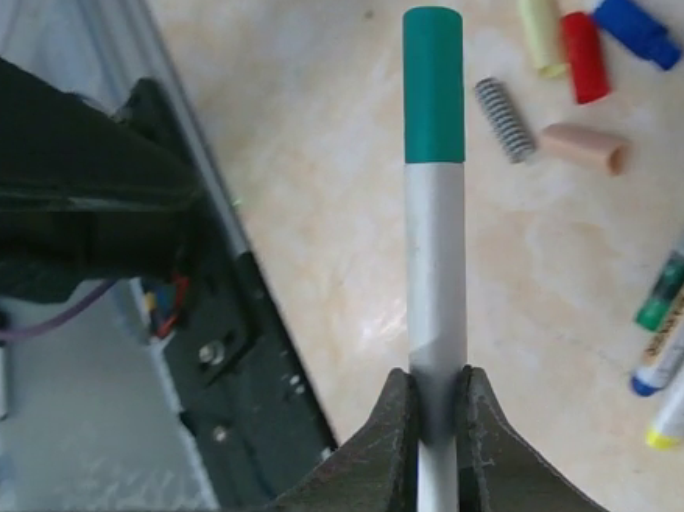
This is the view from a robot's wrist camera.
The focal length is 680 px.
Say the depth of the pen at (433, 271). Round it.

0.13 m.

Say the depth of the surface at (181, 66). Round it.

0.45 m.

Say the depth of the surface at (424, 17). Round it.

0.13 m.

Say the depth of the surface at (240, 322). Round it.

0.40 m.

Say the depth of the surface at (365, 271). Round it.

0.33 m.

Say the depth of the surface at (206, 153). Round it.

0.43 m.

